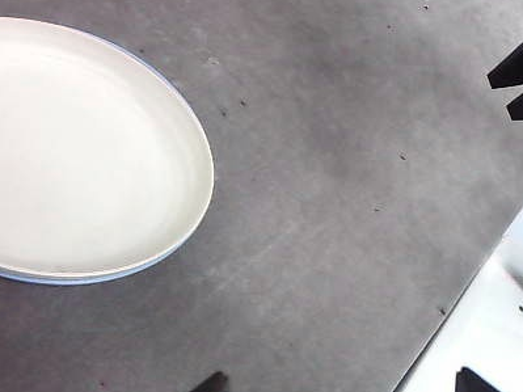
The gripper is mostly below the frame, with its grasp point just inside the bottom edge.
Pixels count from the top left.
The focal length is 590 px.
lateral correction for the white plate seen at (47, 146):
Left by 19.9 cm.
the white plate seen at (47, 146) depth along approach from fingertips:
29.3 cm.
